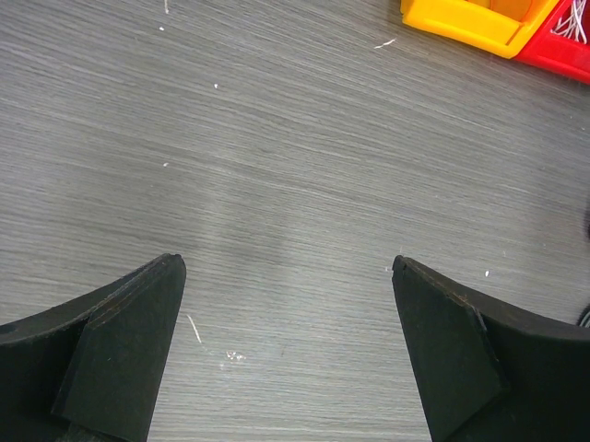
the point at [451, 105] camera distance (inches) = 13.5
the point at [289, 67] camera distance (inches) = 11.7
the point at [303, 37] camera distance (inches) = 11.8
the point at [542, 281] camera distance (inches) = 14.8
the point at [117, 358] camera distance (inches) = 3.7
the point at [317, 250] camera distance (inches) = 11.9
